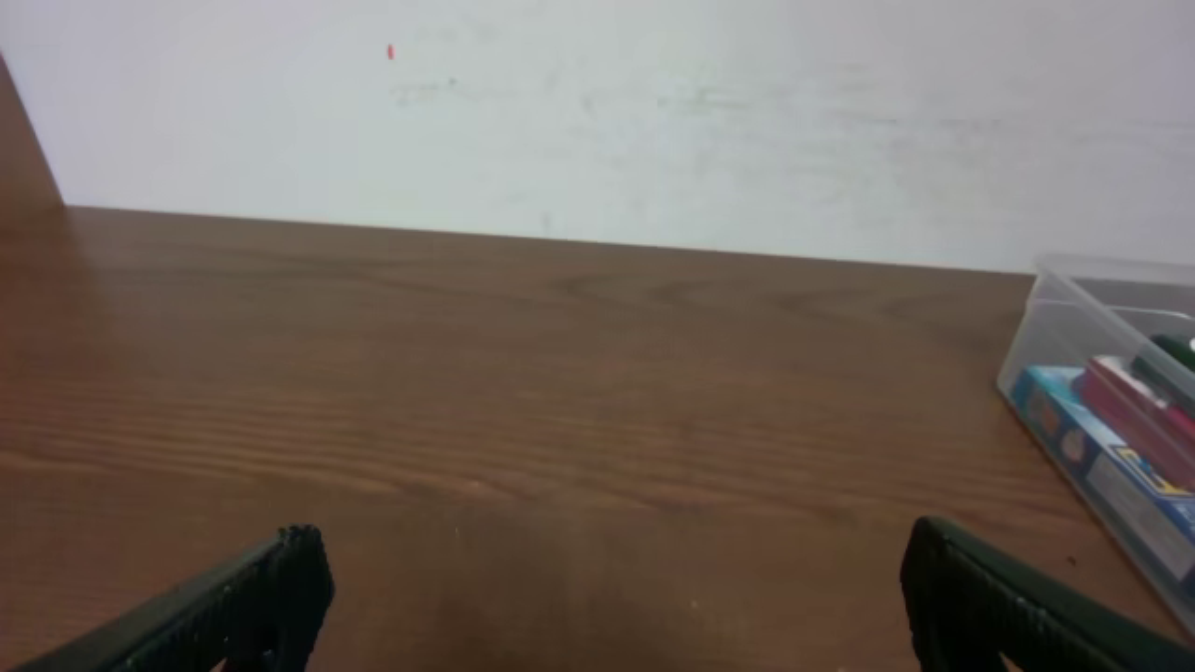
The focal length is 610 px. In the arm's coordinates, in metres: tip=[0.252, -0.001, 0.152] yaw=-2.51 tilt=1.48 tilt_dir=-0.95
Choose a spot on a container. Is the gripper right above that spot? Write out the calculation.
Container: at (1096, 389)
Where the gripper would land: below the picture
Gap right in the picture ≈ 0.300 m
Gap up in the picture ≈ 0.222 m
Picture right, in the arm's axes = (cos(yaw), sin(yaw)) = (cos(-2.51), sin(-2.51)) = (-0.807, -0.590)
Picture up, in the arm's axes = (-sin(yaw), cos(yaw)) = (0.590, -0.807)
Move = gap right × picture right + gap up × picture up = 0.300 × (-0.807, -0.590) + 0.222 × (0.590, -0.807) = (-0.111, -0.356) m
Target = tip + move = (0.252, -0.001) + (-0.111, -0.356) = (0.141, -0.357) m
Length of the move = √((-0.111)² + (-0.356)²) = 0.373 m
Lined up (within 0.02 m)? 0.373 ≥ 0.02, so no
